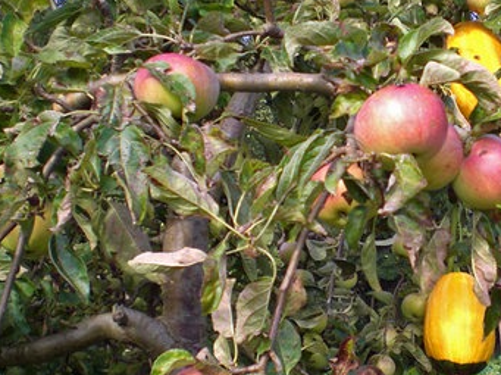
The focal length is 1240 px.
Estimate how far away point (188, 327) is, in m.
1.276
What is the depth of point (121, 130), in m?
0.951
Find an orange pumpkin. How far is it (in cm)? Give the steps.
Location: (457, 327)
Edges: (450, 272), (463, 374)
Span in pixels = √((463 − 450)² + (374 − 272)²) = 103 px
Real span ≈ 9.4 cm
Depth = focal length × real span ÷ span in pixels = 1240 × 9.4 ÷ 103 = 113.2 cm
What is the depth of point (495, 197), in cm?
100.1
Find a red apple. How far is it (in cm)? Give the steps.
Location: (401, 121)
Edges: (354, 124), (447, 119)
Span in pixels = √((447 − 354)² + (124 − 119)²) = 93 px
Real span ≈ 6.9 cm
Depth = focal length × real span ÷ span in pixels = 1240 × 6.9 ÷ 93 = 92.0 cm
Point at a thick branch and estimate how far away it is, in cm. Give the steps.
Location: (225, 84)
Edges: (63, 96), (331, 81)
Span in pixels = √((331 − 63)² + (96 − 81)²) = 268 px
Real span ≈ 22.3 cm
Depth = focal length × real span ÷ span in pixels = 1240 × 22.3 ÷ 268 = 103.2 cm
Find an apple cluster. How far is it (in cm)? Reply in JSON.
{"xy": [429, 150], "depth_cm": 95.1}
